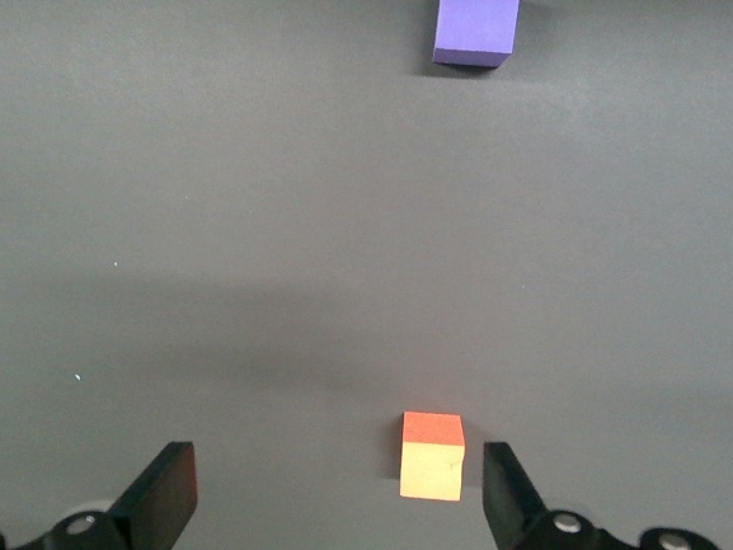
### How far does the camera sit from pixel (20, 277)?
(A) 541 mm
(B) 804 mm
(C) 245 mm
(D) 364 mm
(A)

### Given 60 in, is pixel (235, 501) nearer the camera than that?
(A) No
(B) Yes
(B)

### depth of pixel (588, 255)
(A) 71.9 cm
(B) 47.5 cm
(B)

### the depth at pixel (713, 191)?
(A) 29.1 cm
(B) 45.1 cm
(B)

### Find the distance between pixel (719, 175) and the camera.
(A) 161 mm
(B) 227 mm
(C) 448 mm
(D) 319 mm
(C)

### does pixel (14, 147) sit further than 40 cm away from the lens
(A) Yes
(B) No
(A)

